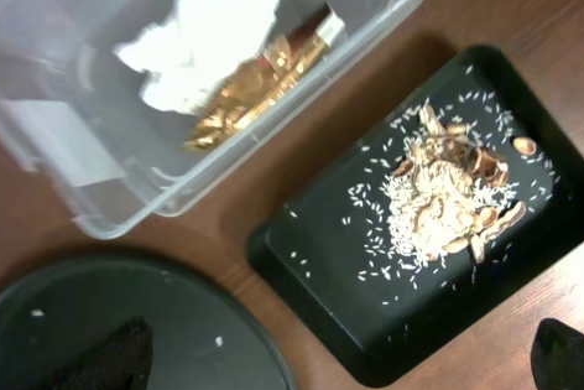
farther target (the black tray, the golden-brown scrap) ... the black tray
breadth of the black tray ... 19 cm
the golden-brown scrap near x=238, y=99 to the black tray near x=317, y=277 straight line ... 18 cm
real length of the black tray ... 28 cm
